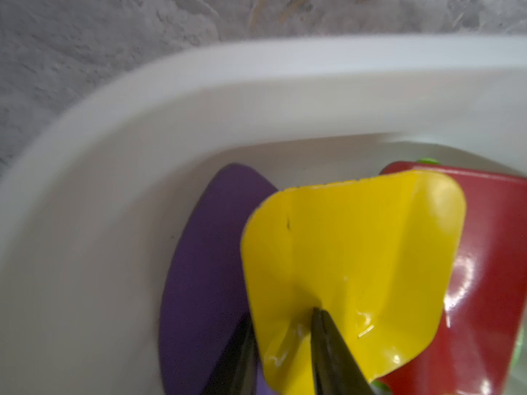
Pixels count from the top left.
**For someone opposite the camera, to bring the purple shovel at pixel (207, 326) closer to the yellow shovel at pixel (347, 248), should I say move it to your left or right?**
left

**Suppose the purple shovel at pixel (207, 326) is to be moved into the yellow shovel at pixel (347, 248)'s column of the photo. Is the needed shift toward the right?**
yes

